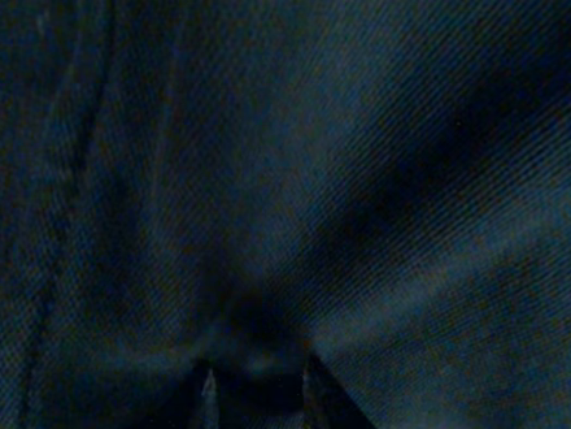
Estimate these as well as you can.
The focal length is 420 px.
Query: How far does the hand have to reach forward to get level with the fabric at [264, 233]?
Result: 0.2 inches
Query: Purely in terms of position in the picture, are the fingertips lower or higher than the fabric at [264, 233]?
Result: lower
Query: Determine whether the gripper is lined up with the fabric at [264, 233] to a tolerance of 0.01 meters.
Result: nope
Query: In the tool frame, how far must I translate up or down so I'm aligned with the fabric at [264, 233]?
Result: up 1.4 inches
